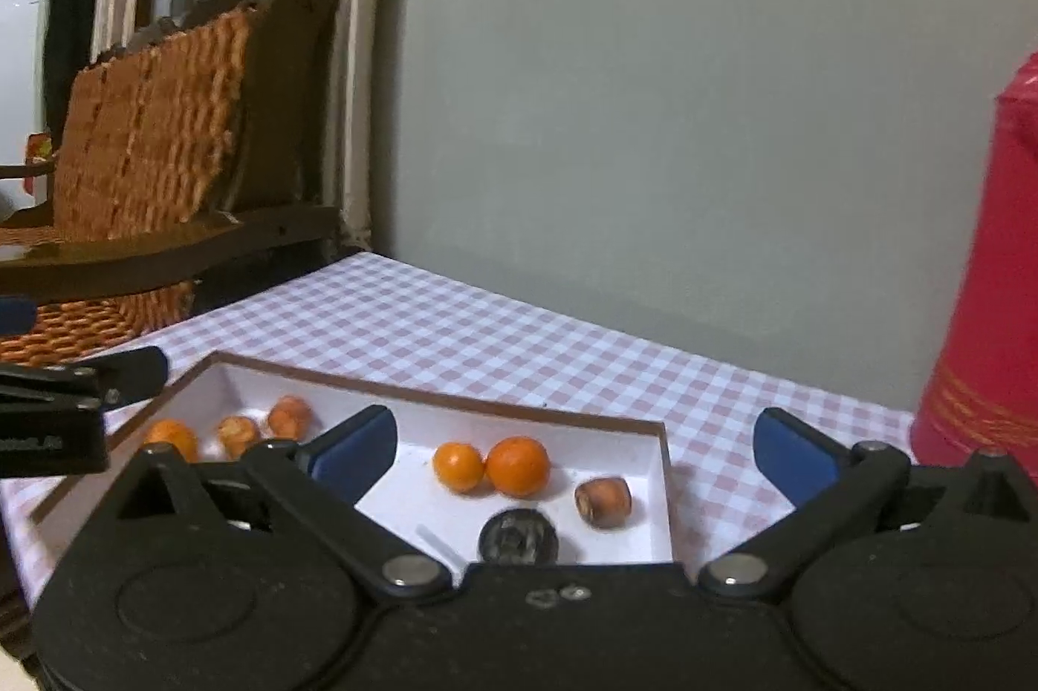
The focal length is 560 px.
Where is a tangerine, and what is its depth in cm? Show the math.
Pixel: (517, 462)
Edges: (486, 467), (550, 467)
Apparent span = 550 - 486 = 64 px
Real span: about 3.8 cm
Depth = focal length * real span / apparent span = 560 * 3.8 / 64 = 33.2 cm
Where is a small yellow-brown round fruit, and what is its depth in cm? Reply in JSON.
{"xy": [171, 432], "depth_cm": 26.2}
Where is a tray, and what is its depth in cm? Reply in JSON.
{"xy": [583, 445], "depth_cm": 33.5}
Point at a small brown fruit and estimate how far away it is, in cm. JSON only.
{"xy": [604, 499], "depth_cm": 29.2}
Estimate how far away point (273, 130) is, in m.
0.62
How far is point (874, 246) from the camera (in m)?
0.45
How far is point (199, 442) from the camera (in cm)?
30.5
